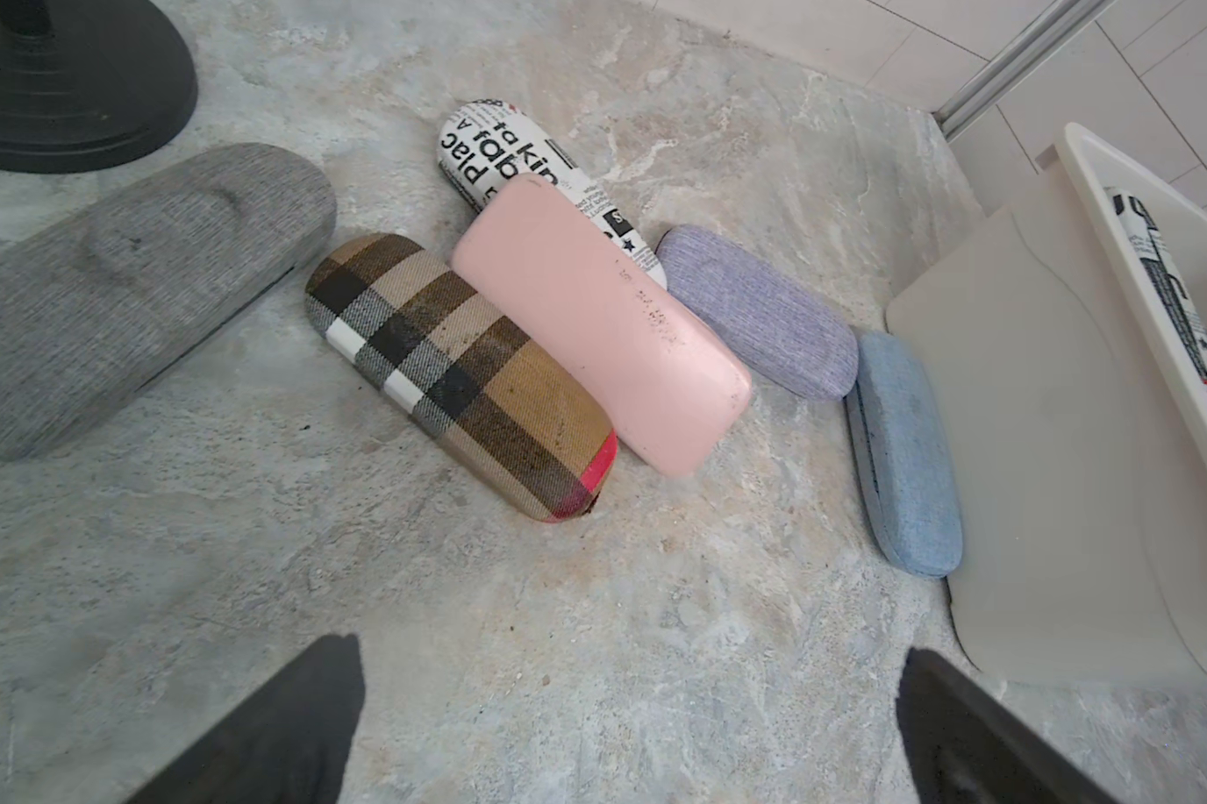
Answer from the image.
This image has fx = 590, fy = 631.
If someone accidentally deleted half the image and the light blue case located at column 903, row 460 survived, which half went, right or left?
=> Left
Want the plaid case located at column 400, row 314 farther from the image centre? Push it from which side, right or left?
=> Right
If the right half of the photo were blacked out, could you still see the light blue case located at column 903, row 460?
=> No
